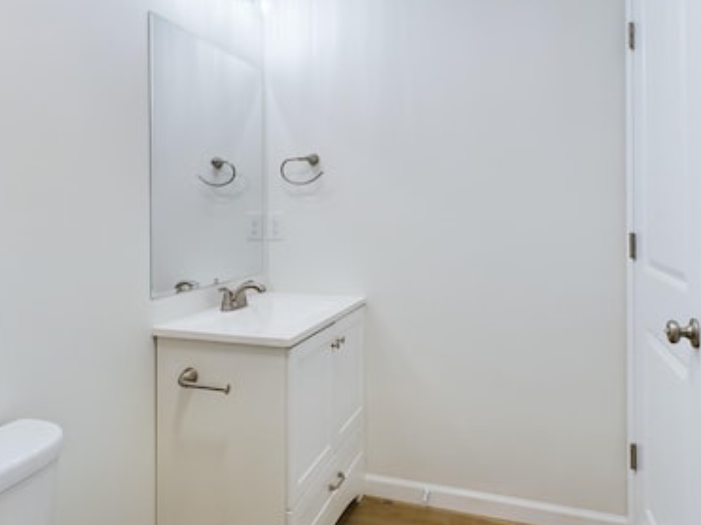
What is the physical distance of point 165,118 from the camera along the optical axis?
1.87 metres

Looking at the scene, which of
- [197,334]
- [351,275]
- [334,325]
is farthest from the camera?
[351,275]

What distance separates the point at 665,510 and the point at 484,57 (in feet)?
5.55

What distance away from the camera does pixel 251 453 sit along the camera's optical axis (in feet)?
5.36

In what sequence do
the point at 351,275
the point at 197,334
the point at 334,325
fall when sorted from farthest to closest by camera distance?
the point at 351,275
the point at 334,325
the point at 197,334

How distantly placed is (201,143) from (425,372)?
48.8 inches

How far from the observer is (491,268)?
7.39 feet

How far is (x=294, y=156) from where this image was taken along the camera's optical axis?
8.24 ft

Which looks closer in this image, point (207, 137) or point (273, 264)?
point (207, 137)

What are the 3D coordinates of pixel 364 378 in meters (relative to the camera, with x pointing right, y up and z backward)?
(0.06, -0.50, -2.40)

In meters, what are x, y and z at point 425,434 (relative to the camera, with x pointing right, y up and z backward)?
(0.31, -0.73, -2.32)

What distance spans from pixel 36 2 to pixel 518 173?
1622mm

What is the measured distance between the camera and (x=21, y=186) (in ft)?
4.32

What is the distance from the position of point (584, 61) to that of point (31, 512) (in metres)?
2.20

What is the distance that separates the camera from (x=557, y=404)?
2.16 metres

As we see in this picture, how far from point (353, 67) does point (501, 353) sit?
1.31 m

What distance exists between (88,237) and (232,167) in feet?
2.82

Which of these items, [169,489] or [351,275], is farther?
[351,275]

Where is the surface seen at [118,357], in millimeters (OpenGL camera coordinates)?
(-661, -275, -1599)

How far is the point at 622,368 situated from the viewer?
6.81 ft

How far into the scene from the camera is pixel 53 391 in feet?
4.50

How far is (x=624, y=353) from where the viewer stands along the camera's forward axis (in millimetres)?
2074

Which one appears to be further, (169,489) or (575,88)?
(575,88)
